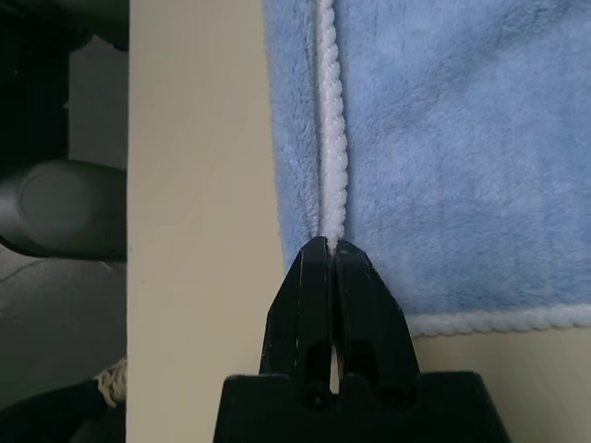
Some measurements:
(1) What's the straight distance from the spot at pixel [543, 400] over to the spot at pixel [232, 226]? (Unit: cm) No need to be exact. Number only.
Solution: 14
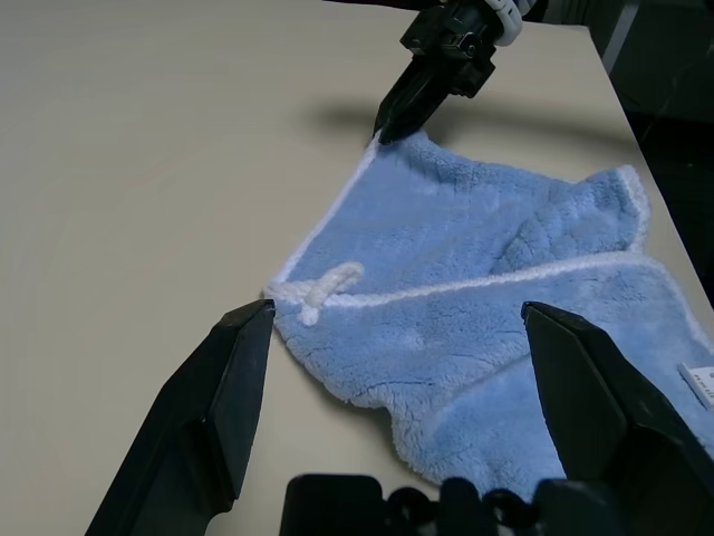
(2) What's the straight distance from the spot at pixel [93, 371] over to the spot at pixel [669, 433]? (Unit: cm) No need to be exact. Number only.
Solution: 22
